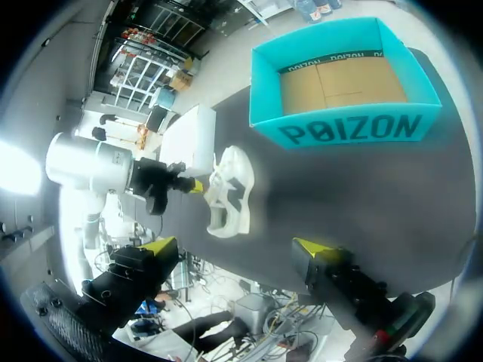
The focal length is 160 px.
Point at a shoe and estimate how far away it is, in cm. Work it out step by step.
Location: (232, 179)
Opposite edges: (224, 238), (233, 145)
Span in the image = √((233 - 224)² + (238 - 145)²) = 93 px
True span ≈ 28.2 cm
Distance = focal length · true span / span in the image = 160 · 28.2 / 93 = 48.5 cm
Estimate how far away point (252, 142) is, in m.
0.51
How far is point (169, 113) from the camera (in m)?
1.57
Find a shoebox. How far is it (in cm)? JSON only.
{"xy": [337, 82], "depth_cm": 31.3}
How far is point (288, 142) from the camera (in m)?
0.37
